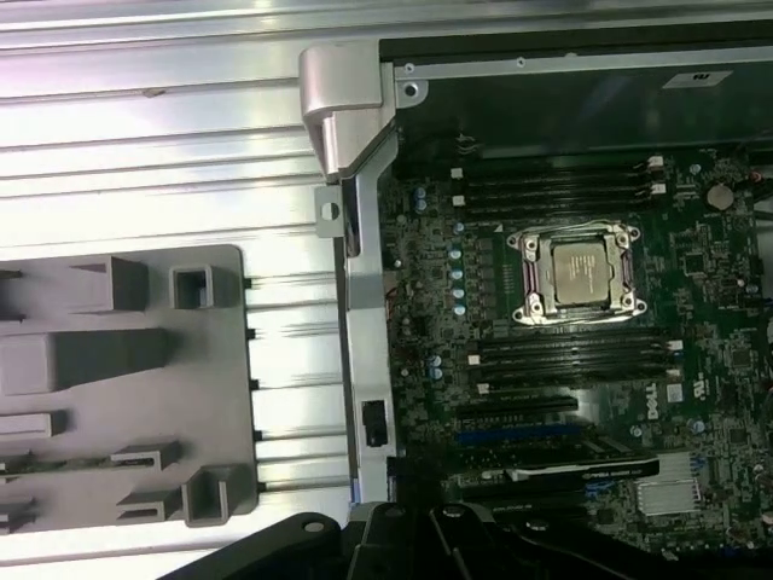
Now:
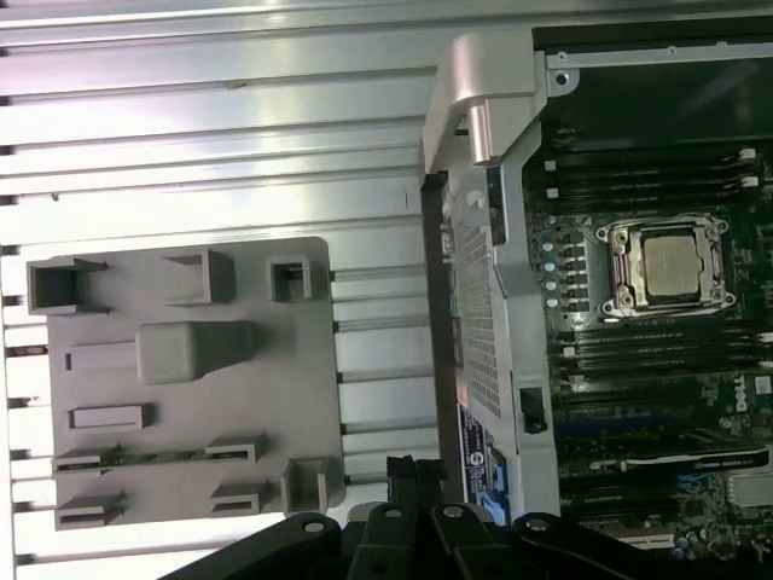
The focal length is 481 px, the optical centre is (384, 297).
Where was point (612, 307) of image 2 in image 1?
[523, 315]
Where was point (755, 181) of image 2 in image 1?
[663, 189]
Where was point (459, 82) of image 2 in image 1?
[309, 94]
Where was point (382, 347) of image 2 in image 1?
[295, 354]
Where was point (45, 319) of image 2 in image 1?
out of view
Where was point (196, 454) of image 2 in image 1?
[104, 462]
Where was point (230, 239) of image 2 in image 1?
[145, 247]
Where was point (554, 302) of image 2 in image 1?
[462, 310]
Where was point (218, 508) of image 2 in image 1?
[124, 515]
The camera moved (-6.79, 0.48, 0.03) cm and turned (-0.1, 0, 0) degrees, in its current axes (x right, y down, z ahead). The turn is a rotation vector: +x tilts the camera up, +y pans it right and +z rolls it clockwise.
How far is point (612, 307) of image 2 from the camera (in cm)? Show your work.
Match in image 1: (523, 315)
Lens distortion: small
With the camera's turn undone = (523, 315) rotated by (0.1, 0, 0) degrees = (523, 314)
Parallax in x = 523 - 612 = -89 px
Pixels from centre = 523 - 384 = 139 px
Depth = (focal length × move right - pixels from centre × move ahead) / parallax = (481 × (-6.79) - 139 × 0.03) / (-89) = (-3265.99 - 4.17) / (-89) = -3270.16 / (-89) = 36.7 cm
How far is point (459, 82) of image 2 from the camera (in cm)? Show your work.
Match in image 1: (309, 94)
Lens distortion: small
With the camera's turn undone = (309, 94) rotated by (0.1, 0, 0) degrees = (309, 93)
Parallax in x = 309 - 459 = -150 px
Pixels from centre = 309 - 384 = -75 px
Depth = (focal length × move right - pixels from centre × move ahead) / parallax = (481 × (-6.79) - (-75) × 0.03) / (-150) = (-3265.99 - (-2.25)) / (-150) = -3263.74 / (-150) = 21.8 cm
